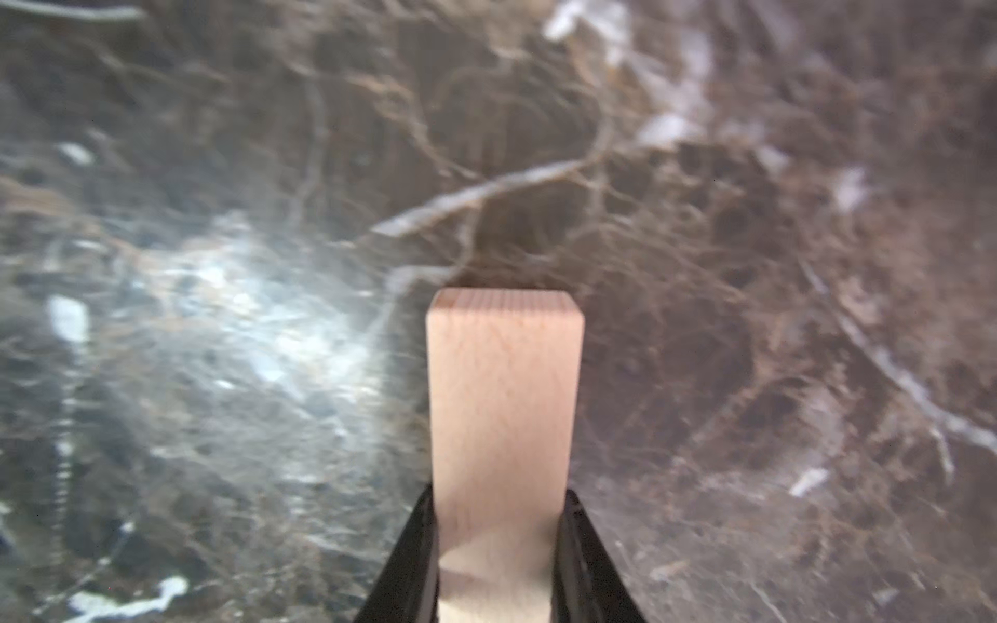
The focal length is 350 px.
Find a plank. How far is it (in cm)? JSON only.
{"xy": [503, 338], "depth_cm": 6.7}
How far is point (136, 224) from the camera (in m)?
0.069
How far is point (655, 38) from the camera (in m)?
0.064
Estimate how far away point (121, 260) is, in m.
0.071
